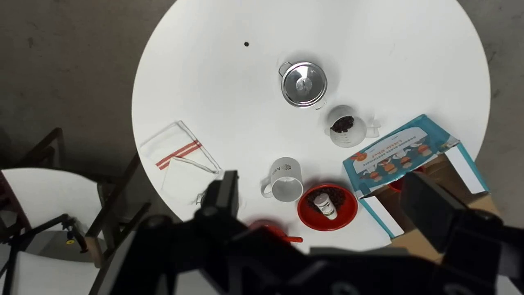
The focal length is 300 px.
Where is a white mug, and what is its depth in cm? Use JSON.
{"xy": [284, 179], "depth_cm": 84.4}
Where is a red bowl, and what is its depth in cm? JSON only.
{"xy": [313, 218], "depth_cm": 88.8}
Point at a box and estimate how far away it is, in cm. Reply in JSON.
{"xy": [419, 146], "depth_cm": 68.3}
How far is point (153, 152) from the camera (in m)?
0.852
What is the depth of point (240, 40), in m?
0.697
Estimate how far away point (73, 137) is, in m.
1.780
